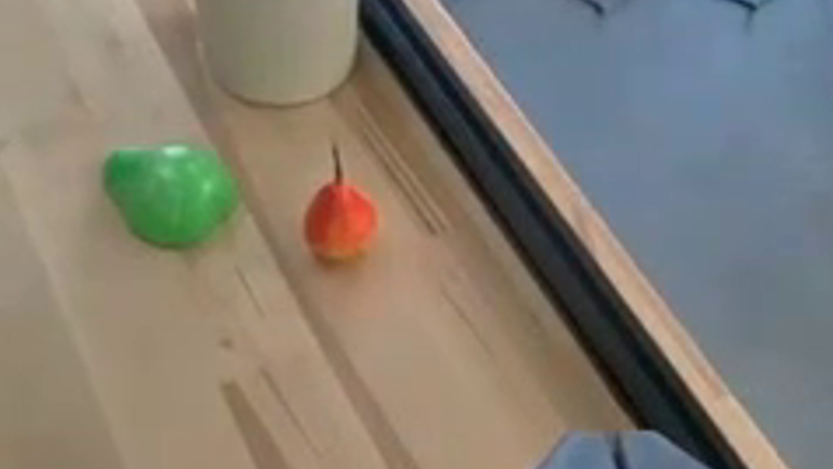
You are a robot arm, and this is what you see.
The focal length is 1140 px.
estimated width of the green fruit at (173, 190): 5.4 centimetres
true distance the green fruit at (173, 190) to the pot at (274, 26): 8.6 centimetres
